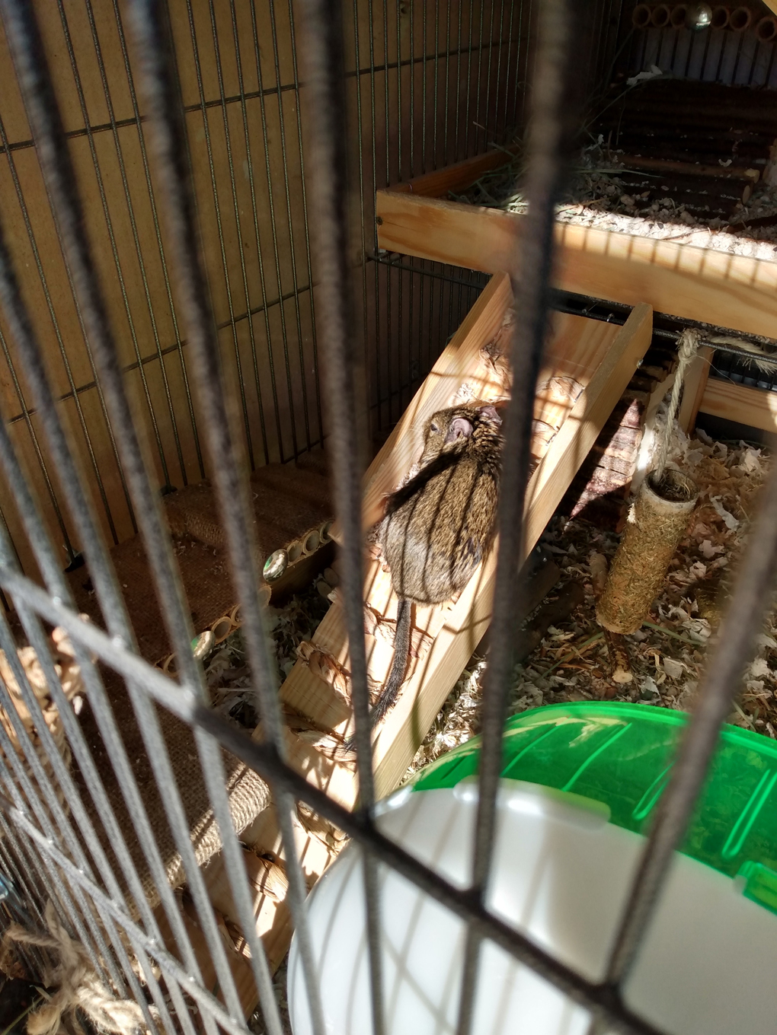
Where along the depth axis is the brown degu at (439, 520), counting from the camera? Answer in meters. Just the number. 0.605
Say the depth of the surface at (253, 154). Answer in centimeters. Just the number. 65.0
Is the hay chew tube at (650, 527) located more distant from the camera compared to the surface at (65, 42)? yes
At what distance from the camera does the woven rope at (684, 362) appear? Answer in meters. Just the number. 0.611
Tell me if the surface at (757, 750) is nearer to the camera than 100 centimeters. yes
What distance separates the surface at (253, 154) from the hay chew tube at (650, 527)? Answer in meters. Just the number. 0.350
